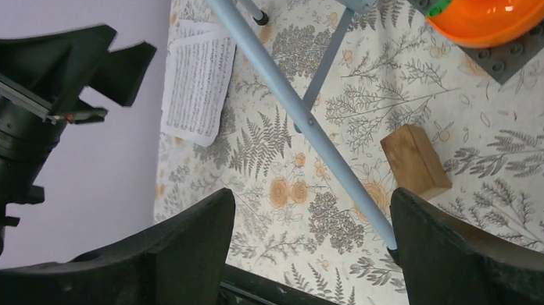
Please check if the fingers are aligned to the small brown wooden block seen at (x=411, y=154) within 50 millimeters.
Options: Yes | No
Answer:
No
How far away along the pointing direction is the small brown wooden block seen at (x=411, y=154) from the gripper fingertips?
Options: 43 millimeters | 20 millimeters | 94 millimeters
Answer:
94 millimeters
